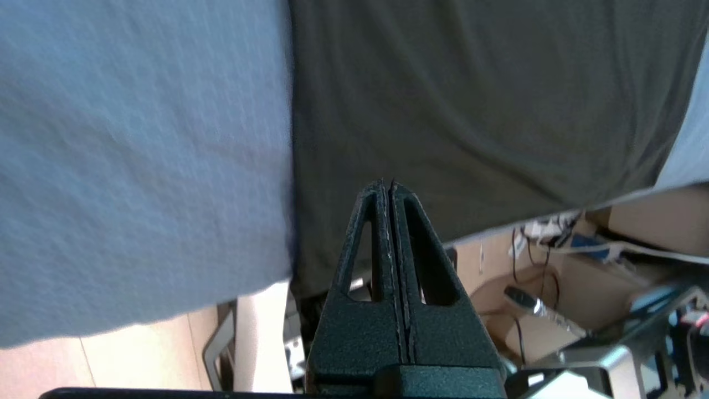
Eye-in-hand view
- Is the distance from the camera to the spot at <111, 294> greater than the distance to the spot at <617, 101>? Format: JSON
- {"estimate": false}
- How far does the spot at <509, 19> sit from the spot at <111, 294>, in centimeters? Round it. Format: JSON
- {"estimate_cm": 32}
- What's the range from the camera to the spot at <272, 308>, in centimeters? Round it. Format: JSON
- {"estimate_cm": 62}
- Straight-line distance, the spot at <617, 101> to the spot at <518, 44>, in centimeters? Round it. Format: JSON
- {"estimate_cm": 16}
